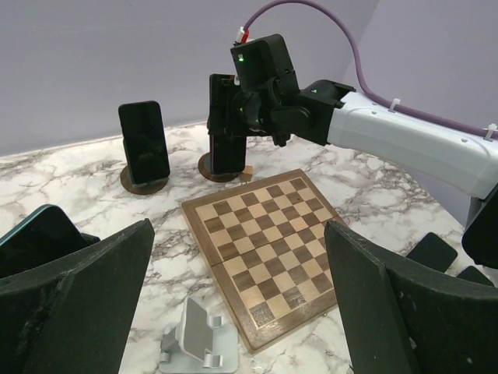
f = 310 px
**x, y, z in millimeters of the phone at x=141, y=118 relative to the camera (x right, y down, z forward)?**
(-192, -126, 531)

